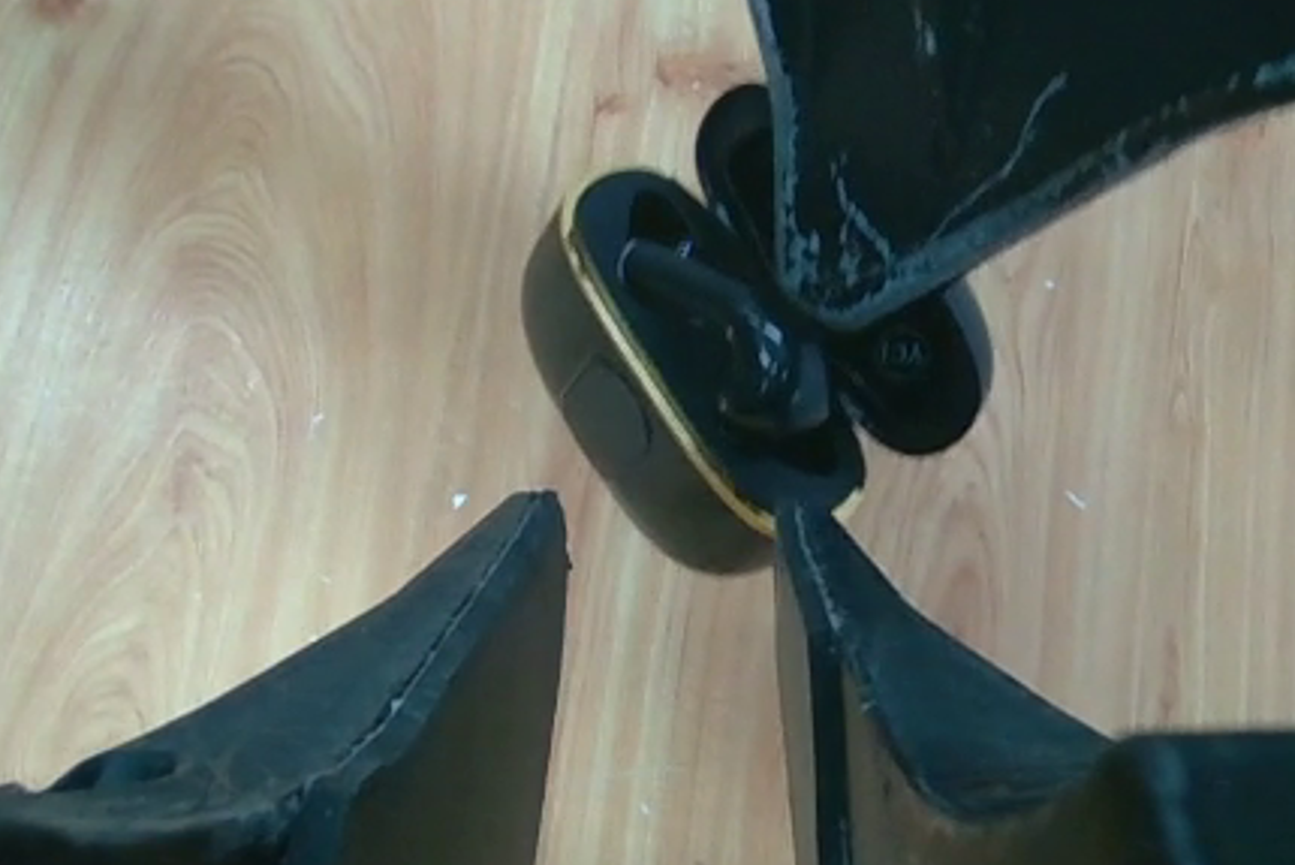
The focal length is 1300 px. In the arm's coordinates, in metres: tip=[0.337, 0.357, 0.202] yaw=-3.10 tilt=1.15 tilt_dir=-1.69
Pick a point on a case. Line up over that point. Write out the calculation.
Case: pixel (618, 402)
Spot straight below the gripper: (644, 546)
Gap right in the picture ≈ -0.004 m
Gap up in the picture ≈ 0.016 m
Picture right, in the arm's axes = (cos(yaw), sin(yaw)) = (cos(-3.10), sin(-3.10)) = (-0.999, -0.042)
Picture up, in the arm's axes = (-sin(yaw), cos(yaw)) = (0.042, -0.999)
Move = gap right × picture right + gap up × picture up = -0.004 × (-0.999, -0.042) + 0.016 × (0.042, -0.999) = (0.005, -0.016) m
Target = tip + move = (0.337, 0.357) + (0.005, -0.016) = (0.342, 0.341) m
Distance to move = √(0.005² + (-0.016)²) = 0.017 m
Lined up to begin with (within 0.02 m)? 0.017 < 0.02, so yes
